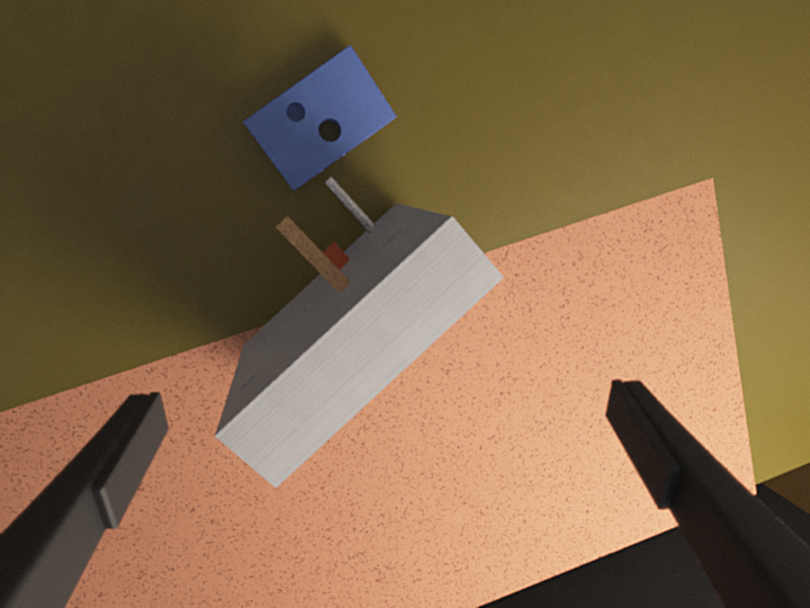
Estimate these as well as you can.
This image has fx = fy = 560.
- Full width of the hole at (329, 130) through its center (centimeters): 1.5 centimetres
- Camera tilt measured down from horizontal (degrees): 74 deg
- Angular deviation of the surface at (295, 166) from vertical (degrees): 90 deg
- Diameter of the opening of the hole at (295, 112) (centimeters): 1.2 centimetres
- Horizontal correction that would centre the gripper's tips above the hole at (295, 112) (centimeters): 9.1 centimetres
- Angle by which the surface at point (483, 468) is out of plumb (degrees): 90 deg
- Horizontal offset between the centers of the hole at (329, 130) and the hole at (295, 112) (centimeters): 2.4 centimetres
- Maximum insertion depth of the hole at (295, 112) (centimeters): 0.8 centimetres
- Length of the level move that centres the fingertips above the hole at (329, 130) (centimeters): 7.9 centimetres
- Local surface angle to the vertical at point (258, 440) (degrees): 90 deg
